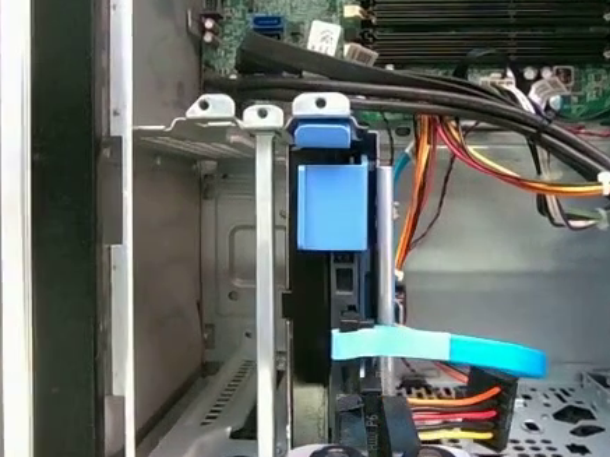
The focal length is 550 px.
**Question:** I need the actual distance from point (547, 69) to point (253, 327), not the on-screen one.
**Answer:** The vector from point (547, 69) to point (253, 327) has a length of 219 mm.

**Question:** Guess how far point (244, 70) is from the lens.
**Answer:** In camera coordinates, point (244, 70) has a depth of 281 mm.

**Question:** How do point (253, 327) and point (339, 306) compare, which is closer to the camera?
**Answer:** Looking at point (253, 327) and point (339, 306), the camera sits closer to point (339, 306).

